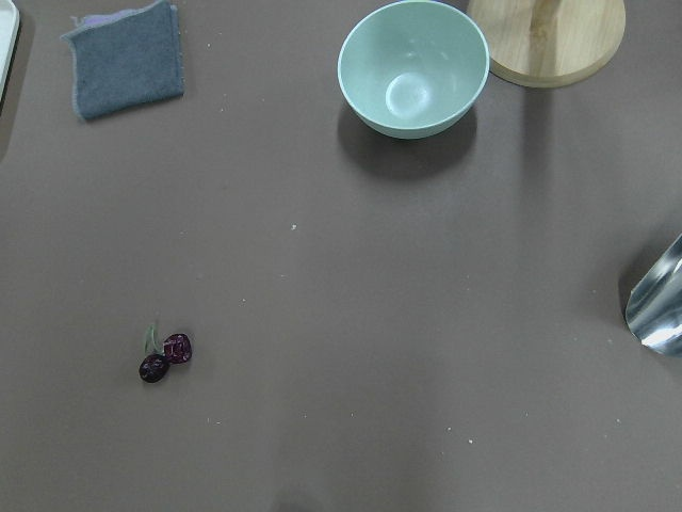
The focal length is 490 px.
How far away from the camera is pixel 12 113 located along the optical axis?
1.854ft

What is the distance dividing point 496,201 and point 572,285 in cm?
10.0

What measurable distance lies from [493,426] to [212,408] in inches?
9.70

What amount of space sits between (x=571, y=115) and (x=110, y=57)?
0.493 metres

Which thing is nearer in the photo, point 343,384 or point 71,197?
point 343,384

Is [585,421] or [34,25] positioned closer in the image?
[585,421]

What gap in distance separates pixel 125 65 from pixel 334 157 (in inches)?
10.36

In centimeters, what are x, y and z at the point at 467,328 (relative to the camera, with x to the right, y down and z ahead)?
(10.9, 6.4, 43.2)

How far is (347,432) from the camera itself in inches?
16.72

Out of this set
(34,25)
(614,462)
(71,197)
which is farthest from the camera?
(34,25)

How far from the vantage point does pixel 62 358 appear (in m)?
0.481

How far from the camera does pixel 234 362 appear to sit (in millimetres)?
455

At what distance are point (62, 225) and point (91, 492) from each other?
0.265m

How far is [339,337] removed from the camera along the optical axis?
44.6cm

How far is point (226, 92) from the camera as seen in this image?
53.0 centimetres

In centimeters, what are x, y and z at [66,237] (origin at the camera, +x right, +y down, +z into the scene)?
(-28.8, -1.8, 51.4)

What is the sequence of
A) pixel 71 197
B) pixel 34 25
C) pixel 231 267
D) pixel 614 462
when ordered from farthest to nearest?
1. pixel 34 25
2. pixel 71 197
3. pixel 231 267
4. pixel 614 462

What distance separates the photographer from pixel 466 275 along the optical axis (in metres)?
0.443

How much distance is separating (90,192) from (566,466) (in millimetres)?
522

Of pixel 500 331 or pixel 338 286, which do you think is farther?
pixel 338 286

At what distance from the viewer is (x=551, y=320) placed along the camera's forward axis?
0.423 meters

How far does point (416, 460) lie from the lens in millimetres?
411

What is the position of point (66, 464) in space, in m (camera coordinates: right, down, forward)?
(-0.255, 0.194, 0.453)
